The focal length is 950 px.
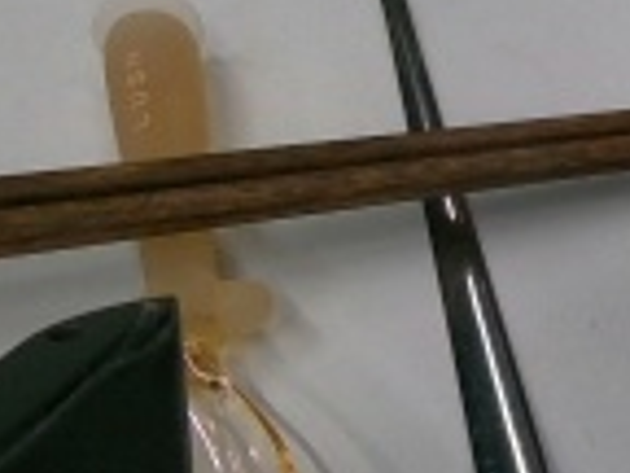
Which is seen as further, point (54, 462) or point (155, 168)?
point (155, 168)

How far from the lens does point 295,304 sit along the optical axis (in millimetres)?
165

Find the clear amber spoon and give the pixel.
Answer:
(159,89)

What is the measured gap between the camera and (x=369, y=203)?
15.8 centimetres

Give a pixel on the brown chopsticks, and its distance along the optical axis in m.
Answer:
[409, 172], 0.156 m

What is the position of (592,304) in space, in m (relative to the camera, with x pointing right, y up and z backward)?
(0.045, -0.011, -0.151)

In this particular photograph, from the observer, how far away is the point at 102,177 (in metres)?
0.162

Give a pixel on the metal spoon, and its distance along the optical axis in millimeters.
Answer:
(422, 89), 188 millimeters

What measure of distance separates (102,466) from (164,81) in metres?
0.127

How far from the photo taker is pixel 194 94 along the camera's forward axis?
0.628 ft

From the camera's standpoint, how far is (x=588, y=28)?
0.627 feet

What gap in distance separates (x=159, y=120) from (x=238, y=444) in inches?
2.57

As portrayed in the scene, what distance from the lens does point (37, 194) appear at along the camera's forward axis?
6.36 inches

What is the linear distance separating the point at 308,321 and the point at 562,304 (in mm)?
42

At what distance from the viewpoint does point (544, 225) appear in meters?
0.162

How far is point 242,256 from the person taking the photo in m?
0.174

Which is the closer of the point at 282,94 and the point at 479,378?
the point at 479,378

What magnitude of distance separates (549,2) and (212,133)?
0.075 metres

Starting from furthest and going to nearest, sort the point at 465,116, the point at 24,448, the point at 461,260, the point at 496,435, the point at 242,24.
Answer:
the point at 242,24 > the point at 465,116 > the point at 461,260 > the point at 496,435 > the point at 24,448

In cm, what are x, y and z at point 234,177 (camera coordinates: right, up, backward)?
(-1.2, 0.9, -16.0)
